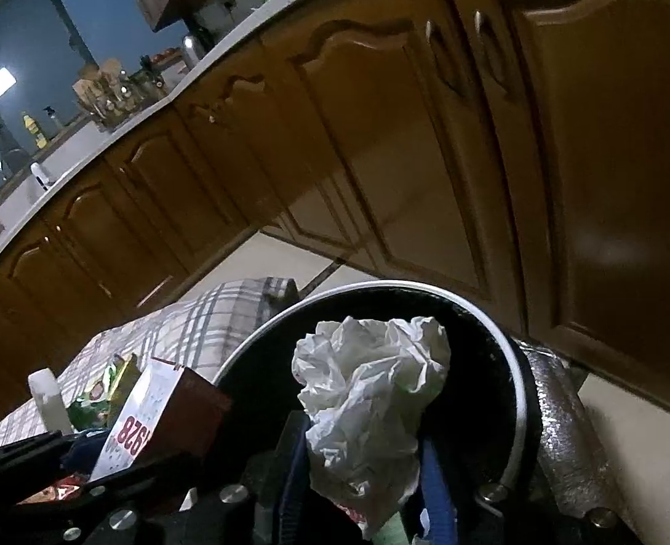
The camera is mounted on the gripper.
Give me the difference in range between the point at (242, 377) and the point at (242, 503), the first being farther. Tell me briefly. Close to 0.164 m.
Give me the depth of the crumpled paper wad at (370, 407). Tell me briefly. Around 0.101 m.
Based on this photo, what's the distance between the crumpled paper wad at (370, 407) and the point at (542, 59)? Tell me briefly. It comes to 0.390 m.
